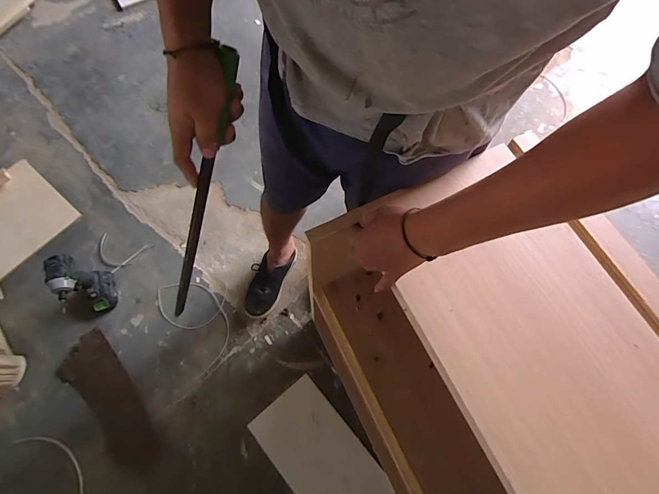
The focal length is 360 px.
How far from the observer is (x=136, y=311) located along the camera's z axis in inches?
44.96

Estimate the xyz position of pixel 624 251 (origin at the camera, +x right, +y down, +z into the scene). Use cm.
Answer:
(41.3, 0.7, 50.1)

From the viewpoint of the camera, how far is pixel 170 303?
112.3cm

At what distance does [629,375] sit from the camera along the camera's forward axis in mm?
440

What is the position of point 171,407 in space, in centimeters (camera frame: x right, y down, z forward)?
(-46.2, 47.0, 104.4)

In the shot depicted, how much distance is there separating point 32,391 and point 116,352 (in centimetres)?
26.3

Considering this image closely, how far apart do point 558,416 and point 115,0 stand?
2.159 m

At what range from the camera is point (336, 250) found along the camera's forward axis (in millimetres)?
744

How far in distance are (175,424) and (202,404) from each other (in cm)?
8.5

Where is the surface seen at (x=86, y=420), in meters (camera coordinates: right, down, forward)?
(-0.714, 0.512, 1.054)

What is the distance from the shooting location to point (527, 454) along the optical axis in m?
0.408

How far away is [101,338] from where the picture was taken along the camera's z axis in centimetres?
110.6

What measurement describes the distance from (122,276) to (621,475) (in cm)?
127.3

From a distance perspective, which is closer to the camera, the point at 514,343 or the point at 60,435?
the point at 514,343

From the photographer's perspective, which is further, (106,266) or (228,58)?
(106,266)

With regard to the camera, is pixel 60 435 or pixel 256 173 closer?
pixel 60 435

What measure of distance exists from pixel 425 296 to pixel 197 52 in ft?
1.241

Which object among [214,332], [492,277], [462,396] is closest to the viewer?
[462,396]

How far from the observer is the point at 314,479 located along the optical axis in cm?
94.8

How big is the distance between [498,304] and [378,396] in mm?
317

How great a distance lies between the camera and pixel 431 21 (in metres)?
0.227

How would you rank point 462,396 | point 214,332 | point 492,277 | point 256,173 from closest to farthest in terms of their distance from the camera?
point 462,396 < point 492,277 < point 214,332 < point 256,173

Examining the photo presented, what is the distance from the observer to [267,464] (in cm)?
98.9
